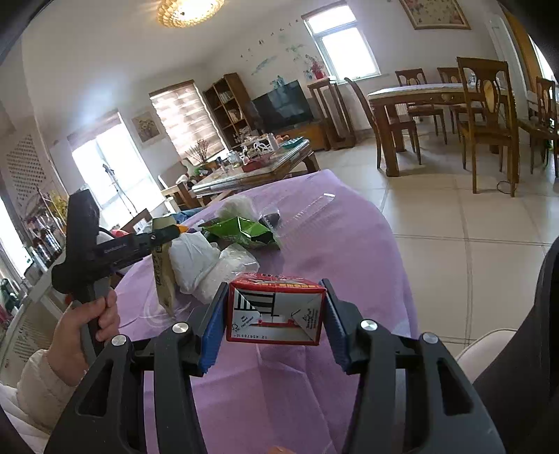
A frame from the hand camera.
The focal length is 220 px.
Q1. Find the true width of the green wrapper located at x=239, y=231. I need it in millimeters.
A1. 36 millimeters.

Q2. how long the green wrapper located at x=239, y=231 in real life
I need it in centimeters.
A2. 9.6 centimeters.

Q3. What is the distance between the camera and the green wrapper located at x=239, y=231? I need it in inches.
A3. 11.9 inches.

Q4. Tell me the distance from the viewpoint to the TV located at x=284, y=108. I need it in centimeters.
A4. 324.1 centimeters.

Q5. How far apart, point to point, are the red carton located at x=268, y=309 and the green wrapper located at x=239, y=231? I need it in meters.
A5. 0.215 meters.

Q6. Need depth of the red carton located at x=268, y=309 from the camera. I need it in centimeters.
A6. 9.6 centimeters.

